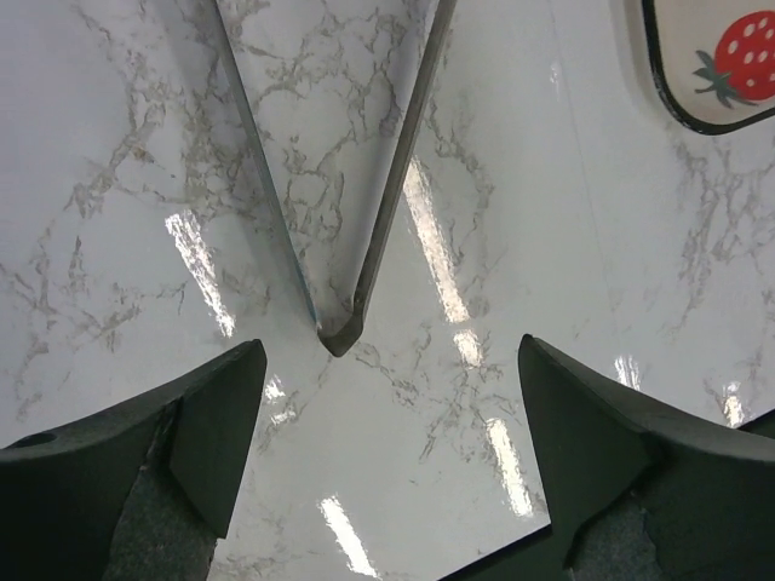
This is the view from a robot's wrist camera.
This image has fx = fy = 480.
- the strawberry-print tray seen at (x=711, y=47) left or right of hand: right
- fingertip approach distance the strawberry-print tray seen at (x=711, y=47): 7.0 in
